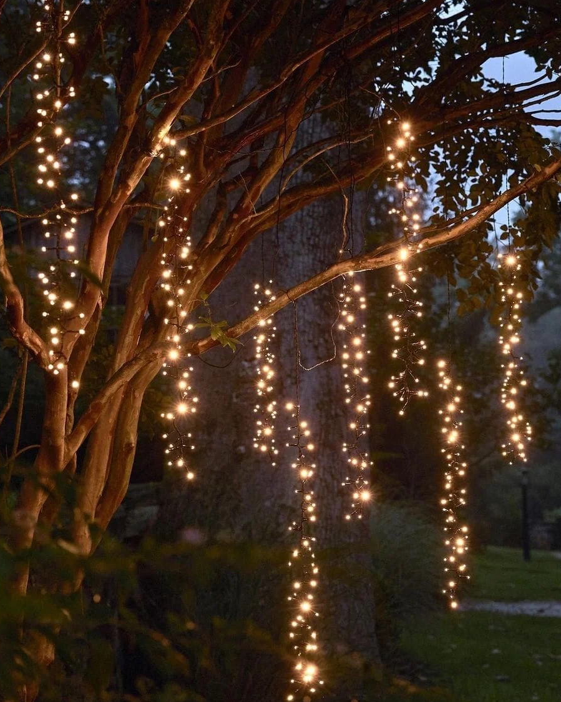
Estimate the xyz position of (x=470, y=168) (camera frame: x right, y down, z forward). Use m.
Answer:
(0.93, -0.89, 4.29)

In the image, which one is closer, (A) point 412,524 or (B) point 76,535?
(B) point 76,535

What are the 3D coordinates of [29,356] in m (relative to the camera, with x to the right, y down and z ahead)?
(-0.90, 0.02, 3.13)

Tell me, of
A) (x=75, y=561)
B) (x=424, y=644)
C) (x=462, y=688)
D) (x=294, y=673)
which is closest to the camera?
(x=75, y=561)

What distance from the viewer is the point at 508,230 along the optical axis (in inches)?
156

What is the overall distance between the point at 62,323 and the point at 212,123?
821mm

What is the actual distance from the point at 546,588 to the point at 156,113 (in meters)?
9.11

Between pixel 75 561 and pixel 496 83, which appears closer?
pixel 75 561

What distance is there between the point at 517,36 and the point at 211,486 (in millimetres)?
3768

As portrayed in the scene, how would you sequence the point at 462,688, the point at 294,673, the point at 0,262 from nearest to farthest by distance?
the point at 0,262
the point at 294,673
the point at 462,688

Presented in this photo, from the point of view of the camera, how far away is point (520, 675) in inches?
282

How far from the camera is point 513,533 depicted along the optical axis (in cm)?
2246

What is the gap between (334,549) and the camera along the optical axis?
1555 millimetres

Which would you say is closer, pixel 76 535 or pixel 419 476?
pixel 76 535

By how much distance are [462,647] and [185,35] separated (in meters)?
6.21

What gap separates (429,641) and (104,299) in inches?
270

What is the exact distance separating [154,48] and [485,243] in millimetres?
1999

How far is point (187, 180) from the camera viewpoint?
303 cm

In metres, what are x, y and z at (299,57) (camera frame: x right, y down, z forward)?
(0.06, -0.97, 2.90)

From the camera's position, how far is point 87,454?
2830 mm

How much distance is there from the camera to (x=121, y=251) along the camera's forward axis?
54.2 feet

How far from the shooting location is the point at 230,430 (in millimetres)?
6860

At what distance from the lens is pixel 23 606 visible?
0.84 meters
